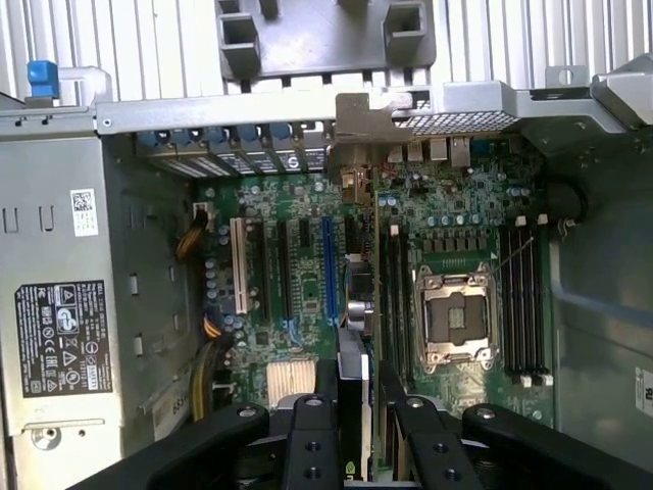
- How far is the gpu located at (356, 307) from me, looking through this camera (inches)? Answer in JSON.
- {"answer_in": 6.7}
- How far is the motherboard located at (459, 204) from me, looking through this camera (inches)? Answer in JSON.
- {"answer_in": 14.6}
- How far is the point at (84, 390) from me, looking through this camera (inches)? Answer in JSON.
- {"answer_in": 9.0}
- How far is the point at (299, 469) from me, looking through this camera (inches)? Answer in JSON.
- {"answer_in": 3.2}
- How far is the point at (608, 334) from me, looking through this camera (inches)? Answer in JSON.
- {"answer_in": 12.0}
